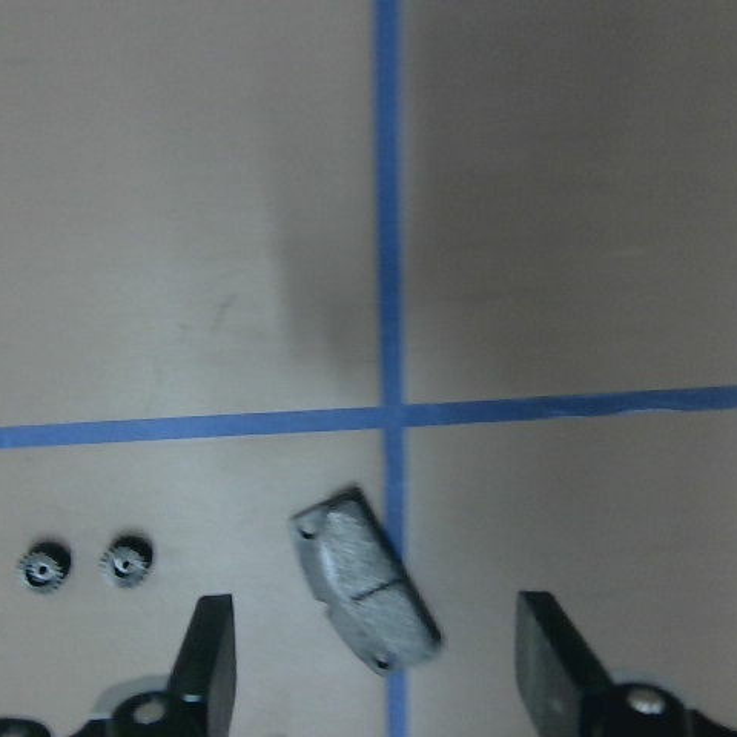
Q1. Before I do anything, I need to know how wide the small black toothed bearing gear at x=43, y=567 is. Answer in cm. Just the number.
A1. 2.4

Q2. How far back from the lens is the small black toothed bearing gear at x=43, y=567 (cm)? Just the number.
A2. 32.4

